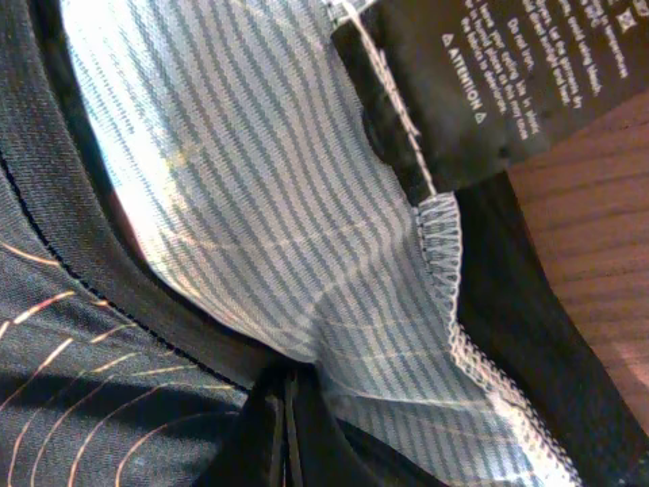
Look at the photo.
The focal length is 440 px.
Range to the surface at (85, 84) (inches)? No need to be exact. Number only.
3

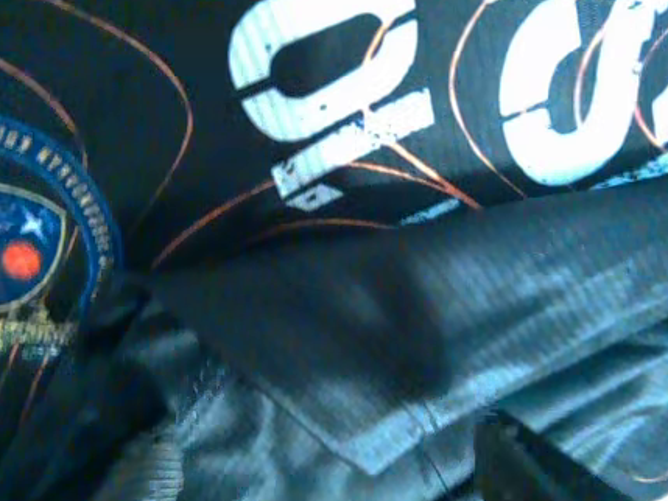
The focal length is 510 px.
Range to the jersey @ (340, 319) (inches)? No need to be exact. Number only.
4

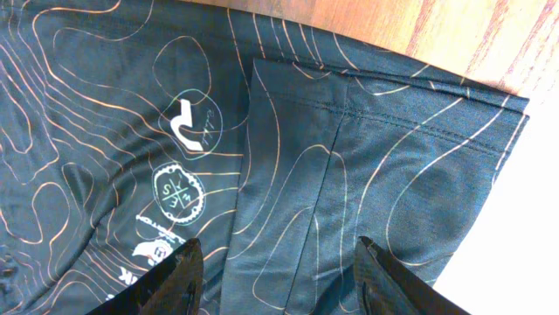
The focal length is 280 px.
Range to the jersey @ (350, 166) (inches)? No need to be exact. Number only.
6

